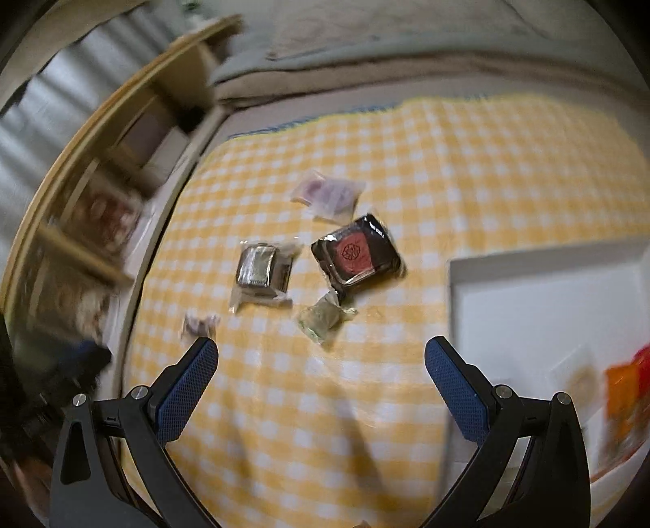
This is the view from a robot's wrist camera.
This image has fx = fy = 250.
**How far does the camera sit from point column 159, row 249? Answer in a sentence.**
The distance from the camera to point column 159, row 249 comes out to 0.390 m.

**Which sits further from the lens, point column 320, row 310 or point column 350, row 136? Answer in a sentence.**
Of point column 350, row 136 and point column 320, row 310, the one sitting further away is point column 350, row 136.

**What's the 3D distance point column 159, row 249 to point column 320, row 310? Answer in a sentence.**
Point column 159, row 249 and point column 320, row 310 are 0.335 m apart.

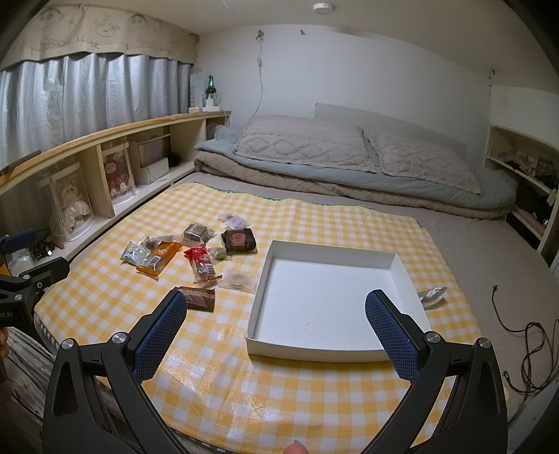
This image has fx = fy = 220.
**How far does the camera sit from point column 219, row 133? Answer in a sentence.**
The distance from the camera to point column 219, row 133 comes out to 1.096 m.

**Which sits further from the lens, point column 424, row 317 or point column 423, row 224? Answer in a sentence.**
Of point column 423, row 224 and point column 424, row 317, the one sitting further away is point column 423, row 224.

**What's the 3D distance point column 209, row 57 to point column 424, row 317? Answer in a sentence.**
Point column 209, row 57 and point column 424, row 317 are 1.674 m apart.

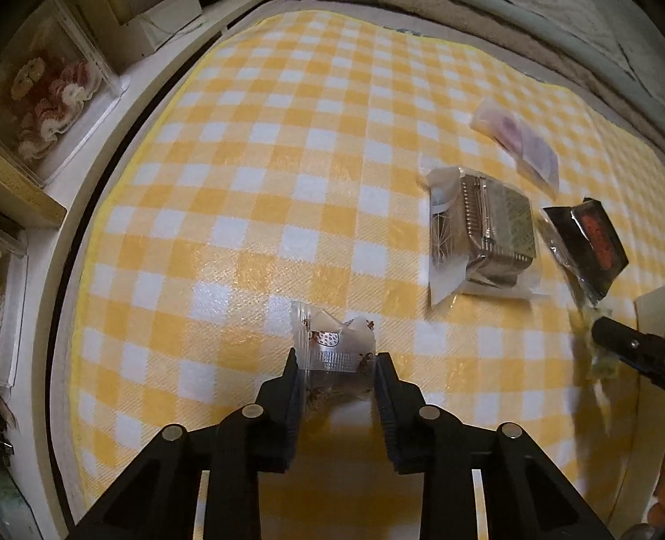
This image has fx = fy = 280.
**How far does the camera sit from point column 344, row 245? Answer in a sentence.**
The distance from the camera to point column 344, row 245 comes out to 0.163 m.

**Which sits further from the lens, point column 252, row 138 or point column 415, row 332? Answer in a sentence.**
Of point column 415, row 332 and point column 252, row 138, the one sitting further away is point column 252, row 138.

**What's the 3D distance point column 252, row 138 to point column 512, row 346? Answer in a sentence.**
Point column 252, row 138 and point column 512, row 346 are 0.227 m apart.

